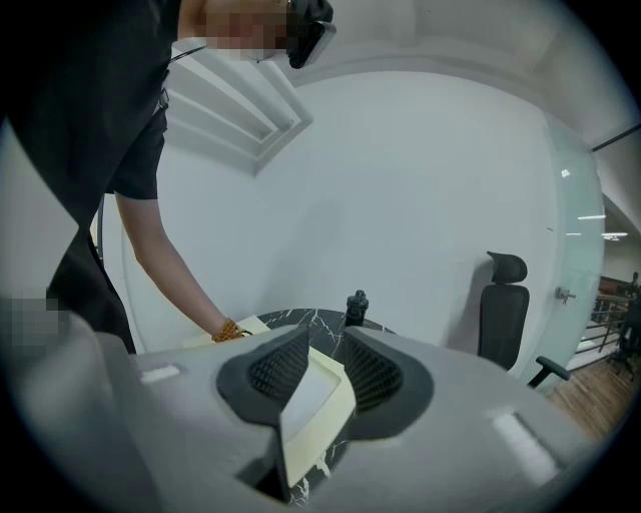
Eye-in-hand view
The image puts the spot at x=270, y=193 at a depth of 46.5 inches.
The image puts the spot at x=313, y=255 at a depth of 41.7 inches.
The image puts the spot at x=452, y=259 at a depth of 28.8 inches.
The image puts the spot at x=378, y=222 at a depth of 35.0 inches.
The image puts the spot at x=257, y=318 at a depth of 25.6 inches.
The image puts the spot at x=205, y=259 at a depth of 38.3 inches.
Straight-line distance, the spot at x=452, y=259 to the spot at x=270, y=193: 54.4 inches.
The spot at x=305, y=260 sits 42.8 inches from the camera.
